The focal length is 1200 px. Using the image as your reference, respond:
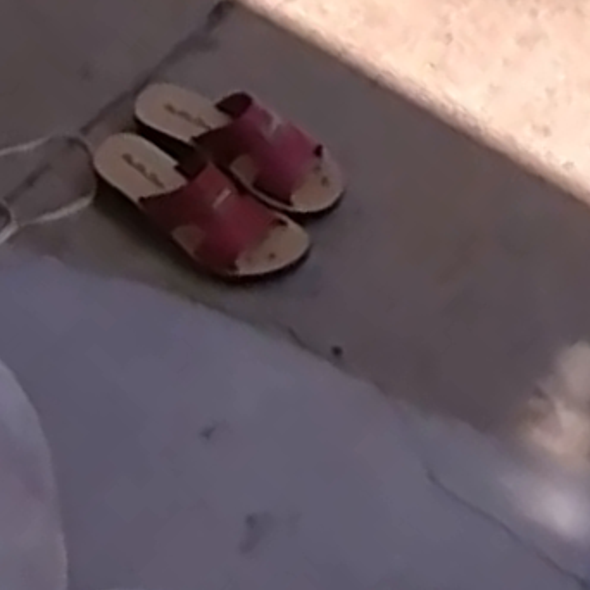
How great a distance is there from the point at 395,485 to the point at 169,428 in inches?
7.85

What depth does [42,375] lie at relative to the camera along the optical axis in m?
1.064

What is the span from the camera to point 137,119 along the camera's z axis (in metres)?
1.211

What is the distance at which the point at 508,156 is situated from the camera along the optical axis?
4.035ft

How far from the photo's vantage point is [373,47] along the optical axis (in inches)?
52.62

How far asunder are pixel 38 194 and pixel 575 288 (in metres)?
0.528

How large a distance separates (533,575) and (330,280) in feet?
1.085

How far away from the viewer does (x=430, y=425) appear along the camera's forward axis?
3.465ft

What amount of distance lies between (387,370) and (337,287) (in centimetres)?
9.6

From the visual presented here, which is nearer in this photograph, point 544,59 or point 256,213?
point 256,213

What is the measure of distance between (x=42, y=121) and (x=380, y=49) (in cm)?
37.6

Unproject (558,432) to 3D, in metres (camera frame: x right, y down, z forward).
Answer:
(0.231, 0.121, 1.070)

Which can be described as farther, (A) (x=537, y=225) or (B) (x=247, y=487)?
(A) (x=537, y=225)

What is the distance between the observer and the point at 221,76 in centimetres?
127.7

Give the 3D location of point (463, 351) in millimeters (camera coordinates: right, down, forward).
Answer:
(153, 51, 1106)

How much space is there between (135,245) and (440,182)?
1.013 feet

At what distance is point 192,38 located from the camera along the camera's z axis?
4.308ft

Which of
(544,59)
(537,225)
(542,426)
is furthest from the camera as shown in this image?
(544,59)

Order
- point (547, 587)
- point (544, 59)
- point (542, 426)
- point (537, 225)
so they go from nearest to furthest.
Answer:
point (547, 587) < point (542, 426) < point (537, 225) < point (544, 59)

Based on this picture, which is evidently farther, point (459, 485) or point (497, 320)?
point (497, 320)

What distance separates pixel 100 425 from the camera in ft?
3.415

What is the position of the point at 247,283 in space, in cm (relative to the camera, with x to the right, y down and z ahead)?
(-4.4, -1.0, 111.9)

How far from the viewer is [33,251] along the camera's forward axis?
3.748 ft
